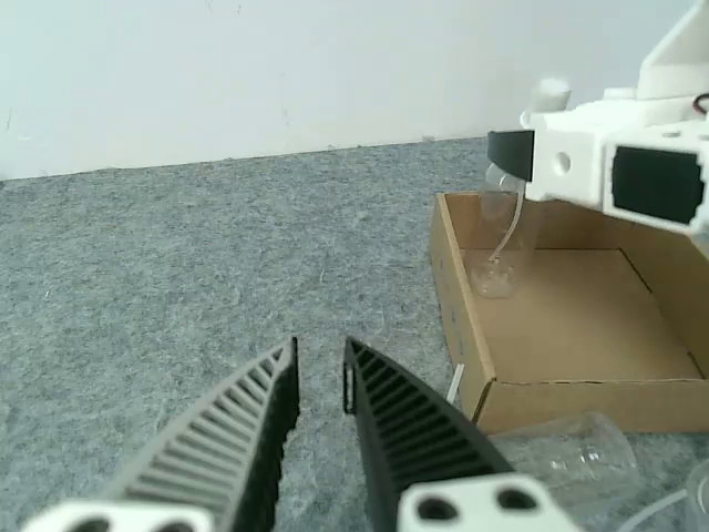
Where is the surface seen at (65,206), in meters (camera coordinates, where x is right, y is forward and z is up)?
(-0.270, 0.471, 0.059)

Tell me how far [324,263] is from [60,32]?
320 millimetres

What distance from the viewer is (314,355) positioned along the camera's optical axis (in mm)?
347

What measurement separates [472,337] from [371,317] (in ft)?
0.349

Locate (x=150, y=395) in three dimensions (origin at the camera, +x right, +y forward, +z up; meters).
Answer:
(-0.129, 0.320, -0.080)

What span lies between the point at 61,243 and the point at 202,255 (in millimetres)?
124

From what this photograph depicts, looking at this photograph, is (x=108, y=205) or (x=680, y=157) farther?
(x=108, y=205)

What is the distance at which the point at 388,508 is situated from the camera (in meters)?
0.084

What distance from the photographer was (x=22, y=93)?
0.480 m

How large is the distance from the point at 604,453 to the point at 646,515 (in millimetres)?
35

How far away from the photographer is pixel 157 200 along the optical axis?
0.483 metres

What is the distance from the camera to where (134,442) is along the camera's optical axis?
0.965ft

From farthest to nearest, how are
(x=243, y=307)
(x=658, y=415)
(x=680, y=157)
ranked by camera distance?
(x=243, y=307)
(x=658, y=415)
(x=680, y=157)

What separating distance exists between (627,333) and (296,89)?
39.0 cm

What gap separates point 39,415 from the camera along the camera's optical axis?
12.18 inches

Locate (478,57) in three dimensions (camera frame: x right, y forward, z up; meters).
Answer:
(0.136, 0.545, 0.230)

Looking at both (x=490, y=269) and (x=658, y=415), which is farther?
(x=490, y=269)

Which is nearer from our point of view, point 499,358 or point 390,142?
point 499,358

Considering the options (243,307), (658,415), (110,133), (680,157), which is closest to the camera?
(680,157)

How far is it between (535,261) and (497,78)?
0.256 m

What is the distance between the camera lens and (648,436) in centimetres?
28.9

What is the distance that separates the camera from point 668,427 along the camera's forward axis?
0.283 m

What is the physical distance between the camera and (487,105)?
58.8cm
